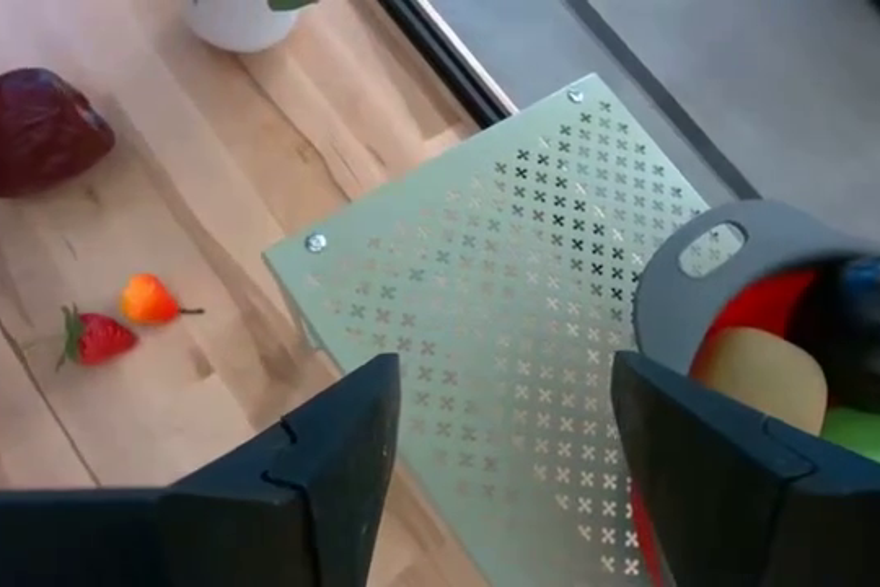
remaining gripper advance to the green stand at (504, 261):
0.15 m
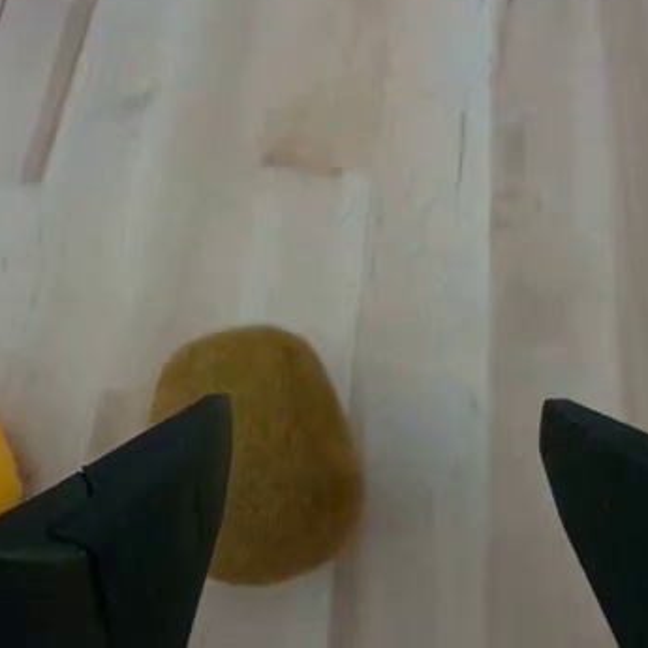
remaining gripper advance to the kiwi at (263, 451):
0.04 m
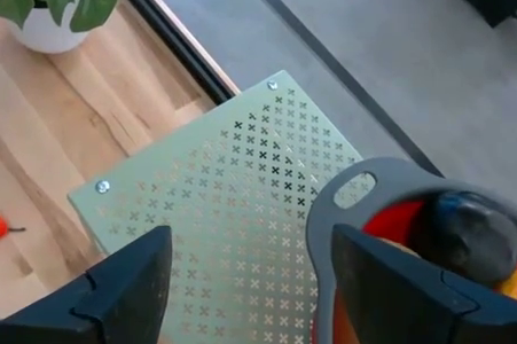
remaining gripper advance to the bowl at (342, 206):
0.10 m
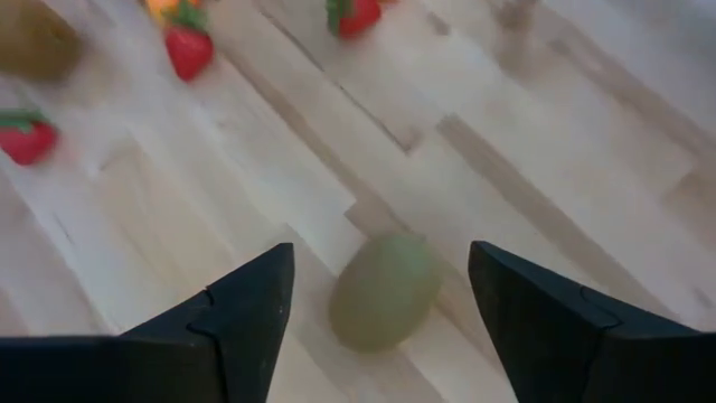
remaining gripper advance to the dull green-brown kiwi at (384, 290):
0.06 m
